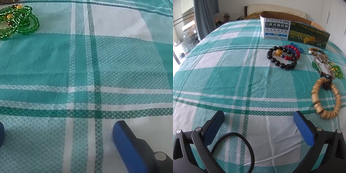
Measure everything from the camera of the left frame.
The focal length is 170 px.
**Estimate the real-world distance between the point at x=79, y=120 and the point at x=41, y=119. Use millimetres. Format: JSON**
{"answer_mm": 29}

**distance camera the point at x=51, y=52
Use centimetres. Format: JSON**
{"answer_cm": 16.0}

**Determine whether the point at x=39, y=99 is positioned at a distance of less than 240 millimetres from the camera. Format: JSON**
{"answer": true}

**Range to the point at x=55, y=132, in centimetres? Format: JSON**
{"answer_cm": 11.7}

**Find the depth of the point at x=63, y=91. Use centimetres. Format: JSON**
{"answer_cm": 13.8}

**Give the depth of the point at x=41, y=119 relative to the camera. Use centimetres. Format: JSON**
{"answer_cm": 12.1}

